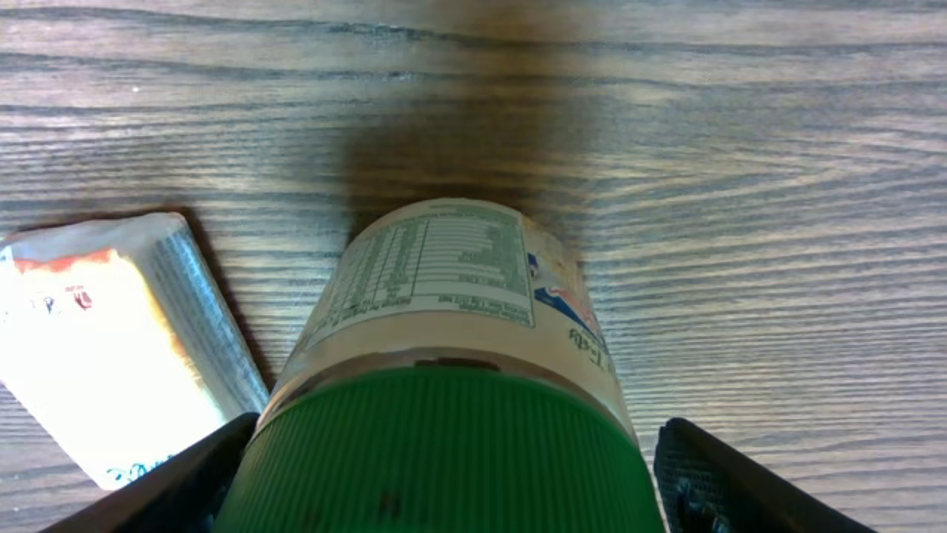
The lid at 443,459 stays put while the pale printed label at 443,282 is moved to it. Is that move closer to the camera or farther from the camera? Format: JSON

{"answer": "closer"}

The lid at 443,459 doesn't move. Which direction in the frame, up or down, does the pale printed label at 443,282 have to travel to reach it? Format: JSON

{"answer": "down"}

